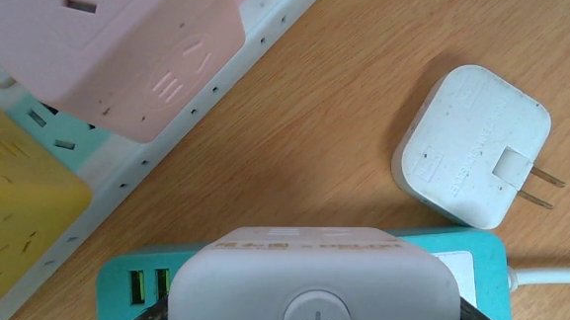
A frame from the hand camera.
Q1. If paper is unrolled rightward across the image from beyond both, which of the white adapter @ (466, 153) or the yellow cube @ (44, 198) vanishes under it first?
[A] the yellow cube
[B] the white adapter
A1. [A]

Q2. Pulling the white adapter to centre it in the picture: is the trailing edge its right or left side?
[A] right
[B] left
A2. [A]

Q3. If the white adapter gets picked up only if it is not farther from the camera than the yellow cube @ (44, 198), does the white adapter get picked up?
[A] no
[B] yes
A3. [A]

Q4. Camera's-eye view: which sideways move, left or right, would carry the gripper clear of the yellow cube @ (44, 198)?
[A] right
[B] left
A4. [A]

